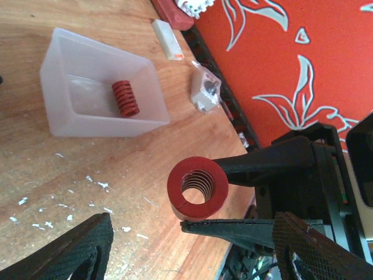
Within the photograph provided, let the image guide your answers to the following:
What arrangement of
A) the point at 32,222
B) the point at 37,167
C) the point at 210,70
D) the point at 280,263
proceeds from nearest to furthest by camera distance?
the point at 280,263 < the point at 32,222 < the point at 37,167 < the point at 210,70

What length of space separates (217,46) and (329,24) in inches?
11.68

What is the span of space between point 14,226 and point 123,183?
0.131 m

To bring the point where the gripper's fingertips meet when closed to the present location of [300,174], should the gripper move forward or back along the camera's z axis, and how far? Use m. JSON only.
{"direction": "forward", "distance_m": 0.054}

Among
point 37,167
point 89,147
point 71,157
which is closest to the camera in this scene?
point 37,167

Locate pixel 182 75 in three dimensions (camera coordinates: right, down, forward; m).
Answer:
(-0.020, -0.166, 0.556)

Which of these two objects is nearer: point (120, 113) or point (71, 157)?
point (71, 157)

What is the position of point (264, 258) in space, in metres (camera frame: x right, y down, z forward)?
(0.161, 0.252, 0.493)

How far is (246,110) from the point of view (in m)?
0.732

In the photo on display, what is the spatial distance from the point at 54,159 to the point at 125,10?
1.202 feet

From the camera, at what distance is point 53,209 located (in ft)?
0.798

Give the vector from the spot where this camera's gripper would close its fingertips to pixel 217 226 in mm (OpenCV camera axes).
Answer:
(14, 12, 30)

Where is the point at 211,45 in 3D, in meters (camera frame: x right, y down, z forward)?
(0.065, -0.303, 0.705)

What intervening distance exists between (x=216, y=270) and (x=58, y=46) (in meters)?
0.409

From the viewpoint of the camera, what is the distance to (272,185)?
0.583ft

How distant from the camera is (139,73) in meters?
0.360

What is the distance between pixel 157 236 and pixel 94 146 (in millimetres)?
158

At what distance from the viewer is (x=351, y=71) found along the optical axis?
569 mm

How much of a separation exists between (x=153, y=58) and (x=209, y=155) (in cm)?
24.7

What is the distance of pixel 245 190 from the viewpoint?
58.7cm

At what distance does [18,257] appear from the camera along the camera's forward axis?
0.208 m

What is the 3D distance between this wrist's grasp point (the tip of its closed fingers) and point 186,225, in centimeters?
3.3

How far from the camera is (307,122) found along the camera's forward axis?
2.168ft

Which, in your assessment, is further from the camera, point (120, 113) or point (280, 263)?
point (120, 113)

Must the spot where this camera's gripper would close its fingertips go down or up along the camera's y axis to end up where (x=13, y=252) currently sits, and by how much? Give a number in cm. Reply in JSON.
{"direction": "down", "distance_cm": 6.7}

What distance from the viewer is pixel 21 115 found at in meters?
0.253

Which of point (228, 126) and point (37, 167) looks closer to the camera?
point (37, 167)
